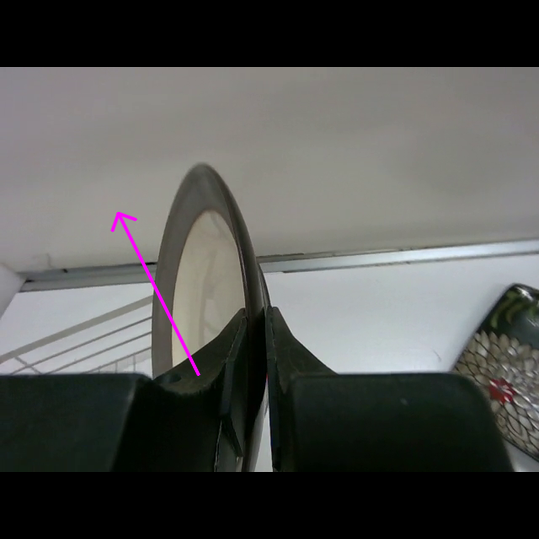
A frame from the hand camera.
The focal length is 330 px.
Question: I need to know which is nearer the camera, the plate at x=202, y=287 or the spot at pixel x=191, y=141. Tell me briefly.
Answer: The plate at x=202, y=287, by the look of it.

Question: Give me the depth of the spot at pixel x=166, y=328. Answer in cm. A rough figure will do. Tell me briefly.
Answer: It's about 27 cm away.

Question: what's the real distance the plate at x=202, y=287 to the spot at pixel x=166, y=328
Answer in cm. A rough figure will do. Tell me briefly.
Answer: ~6 cm

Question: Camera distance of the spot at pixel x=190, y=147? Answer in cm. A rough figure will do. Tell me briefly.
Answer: Depth: 44 cm.

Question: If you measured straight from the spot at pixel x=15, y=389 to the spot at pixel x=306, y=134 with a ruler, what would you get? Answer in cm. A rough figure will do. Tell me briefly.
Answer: Somewhere around 43 cm.

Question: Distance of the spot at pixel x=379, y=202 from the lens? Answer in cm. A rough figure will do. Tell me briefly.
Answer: Its depth is about 49 cm.

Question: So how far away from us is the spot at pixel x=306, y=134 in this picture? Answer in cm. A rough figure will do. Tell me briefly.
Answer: About 41 cm from the camera.

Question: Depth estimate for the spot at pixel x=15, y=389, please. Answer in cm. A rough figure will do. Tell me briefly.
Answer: About 3 cm.

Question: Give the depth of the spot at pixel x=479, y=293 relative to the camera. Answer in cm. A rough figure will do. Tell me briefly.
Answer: I'd say 47 cm.

